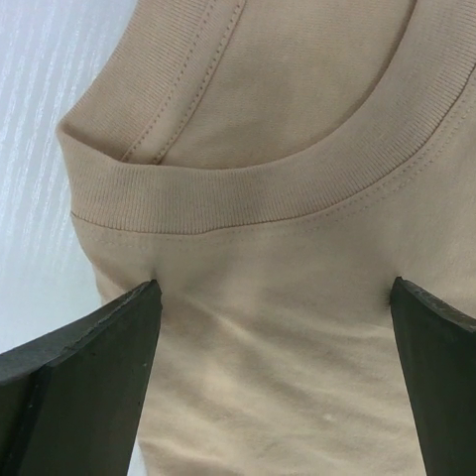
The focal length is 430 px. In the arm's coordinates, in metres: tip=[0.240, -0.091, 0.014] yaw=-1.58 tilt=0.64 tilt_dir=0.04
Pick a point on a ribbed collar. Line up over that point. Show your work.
Ribbed collar: pixel (251, 188)
Spot straight below the gripper: (276, 290)
Error right in the picture ≈ -0.008 m
Error up in the picture ≈ 0.036 m
Picture right, in the arm's axes = (cos(yaw), sin(yaw)) = (cos(-1.58), sin(-1.58)) = (-0.009, -1.000)
Picture up, in the arm's axes = (-sin(yaw), cos(yaw)) = (1.000, -0.009)
Move = error right × picture right + error up × picture up = -0.008 × (-0.009, -1.000) + 0.036 × (1.000, -0.009) = (0.036, 0.008) m
New position = tip + move = (0.240, -0.091) + (0.036, 0.008) = (0.276, -0.083) m
Distance to move = √(0.036² + 0.008²) = 0.037 m
Lined up already (within 0.02 m)? 0.037 ≥ 0.02, so no
